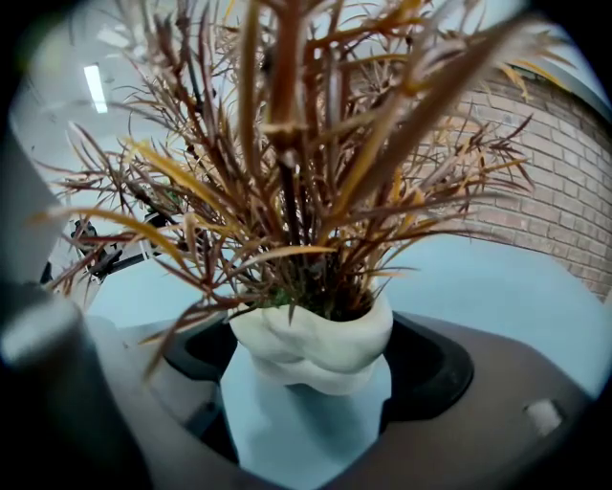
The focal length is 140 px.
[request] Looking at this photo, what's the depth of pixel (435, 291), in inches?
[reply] 5.5 inches
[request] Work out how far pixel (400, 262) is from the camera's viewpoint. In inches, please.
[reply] 8.4 inches
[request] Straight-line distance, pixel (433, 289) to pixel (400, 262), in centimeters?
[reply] 7.6 centimeters
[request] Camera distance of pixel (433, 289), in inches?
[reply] 5.6 inches
